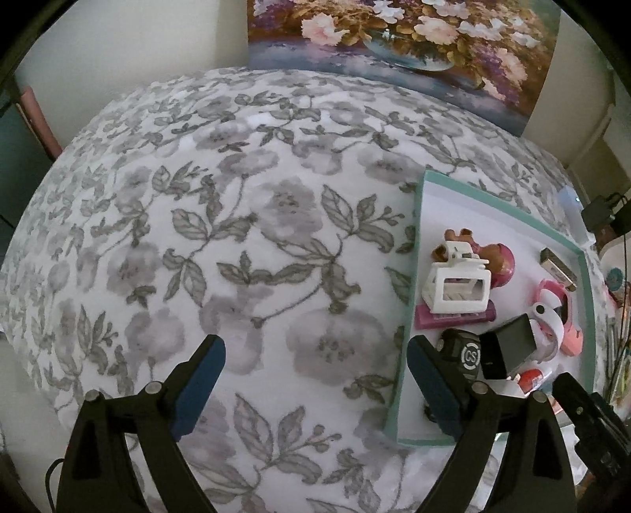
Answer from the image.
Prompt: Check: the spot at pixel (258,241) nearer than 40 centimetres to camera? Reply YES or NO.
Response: YES.

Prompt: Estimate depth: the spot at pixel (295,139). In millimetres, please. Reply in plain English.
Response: From the lens, the spot at pixel (295,139) is about 258 millimetres away.

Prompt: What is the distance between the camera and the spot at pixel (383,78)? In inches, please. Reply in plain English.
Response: Looking through the camera, the spot at pixel (383,78) is about 13 inches away.

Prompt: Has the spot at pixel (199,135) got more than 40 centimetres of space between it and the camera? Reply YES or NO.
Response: NO.

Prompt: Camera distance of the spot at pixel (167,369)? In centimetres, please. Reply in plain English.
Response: Along the camera's viewing axis, the spot at pixel (167,369) is 16 centimetres out.

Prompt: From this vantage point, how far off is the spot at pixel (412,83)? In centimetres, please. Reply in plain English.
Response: The range from the camera to the spot at pixel (412,83) is 33 centimetres.

